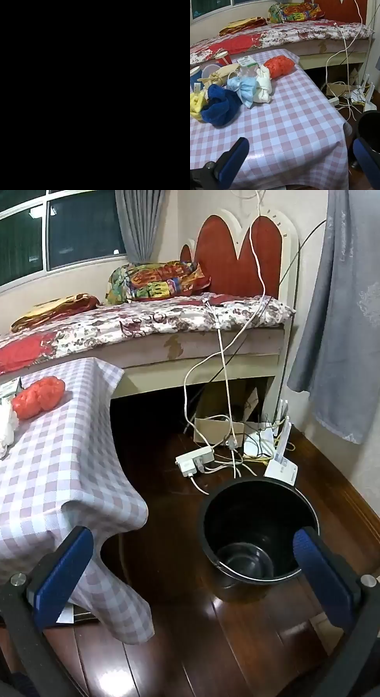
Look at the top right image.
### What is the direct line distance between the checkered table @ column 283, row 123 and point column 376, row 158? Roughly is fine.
170 millimetres

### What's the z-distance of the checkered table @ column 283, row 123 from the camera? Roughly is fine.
217 millimetres

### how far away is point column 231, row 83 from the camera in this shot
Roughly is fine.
244 millimetres

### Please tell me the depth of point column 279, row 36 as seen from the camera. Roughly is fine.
604 millimetres

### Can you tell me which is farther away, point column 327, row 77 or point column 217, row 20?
point column 217, row 20

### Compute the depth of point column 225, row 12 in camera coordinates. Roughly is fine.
1598 millimetres

